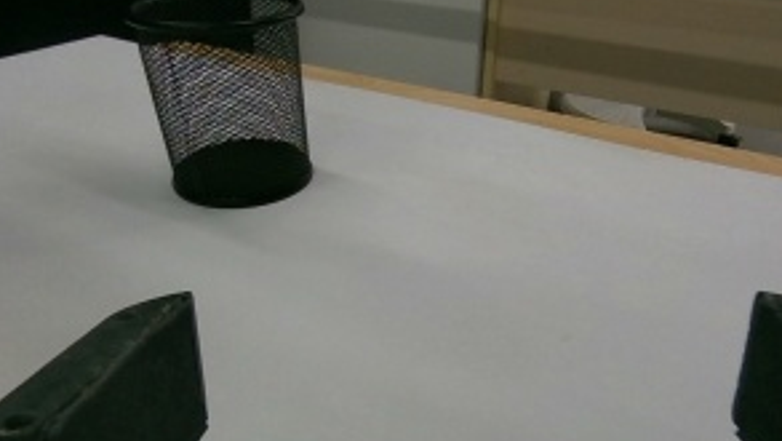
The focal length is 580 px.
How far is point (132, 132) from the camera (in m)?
0.410
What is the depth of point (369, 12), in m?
1.565
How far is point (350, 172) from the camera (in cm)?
36.3
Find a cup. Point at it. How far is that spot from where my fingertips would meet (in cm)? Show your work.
Where the fingertips would meet: pixel (461, 311), depth ≈ 11.2 cm
Cup: pixel (225, 94), depth ≈ 29.0 cm
Forward = object depth − fingertip depth = 29.0 − 11.2 = 17.8 cm
Right of the fingertips ≈ -10.4 cm
Down from the fingertips ≈ -9.8 cm
Straight-line distance = √(forward² + right² + down²) = √(17.8² + (-10.4)² + (-9.8)²) = 22.8 cm
